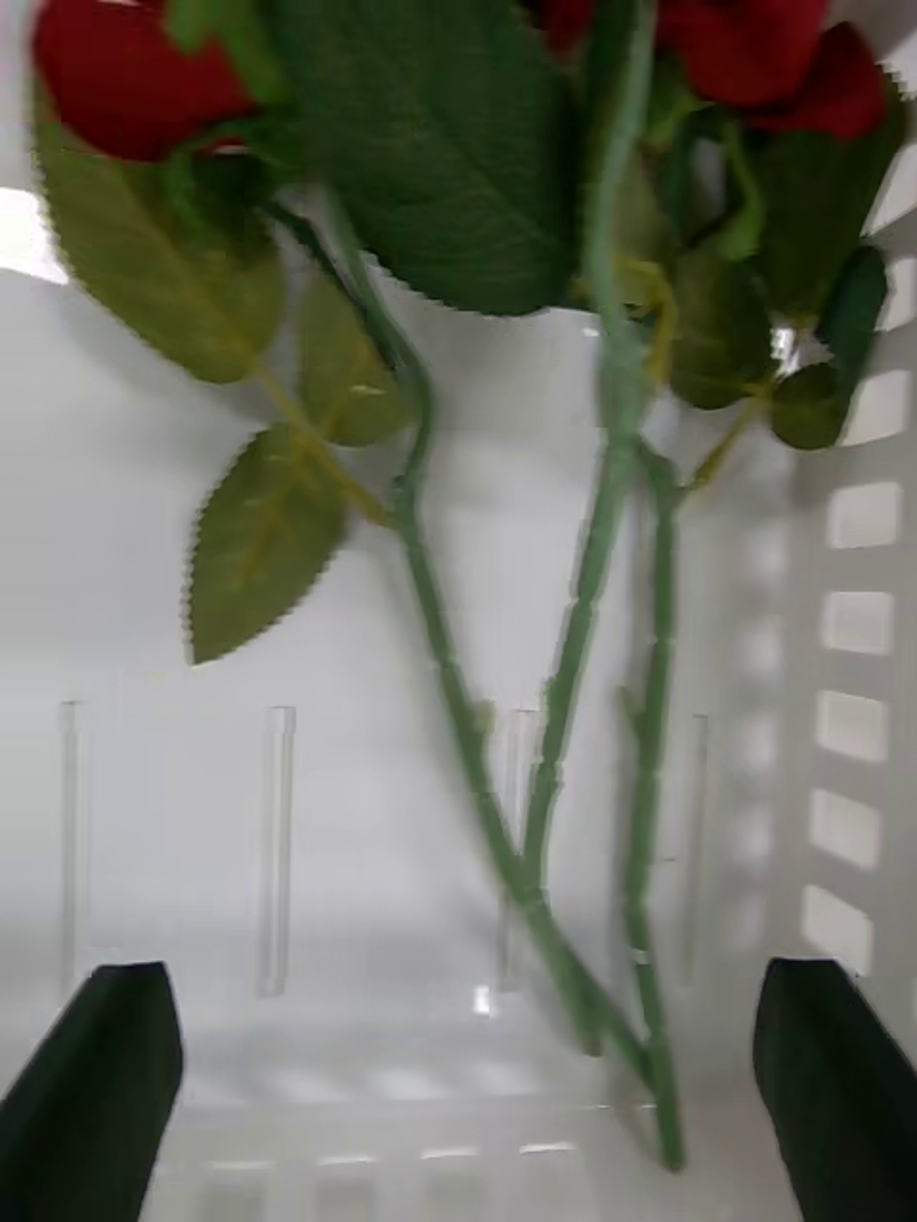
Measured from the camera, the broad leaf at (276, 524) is 173 mm away.
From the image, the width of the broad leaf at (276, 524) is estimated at 29 mm.
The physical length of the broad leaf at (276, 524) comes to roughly 50 mm.
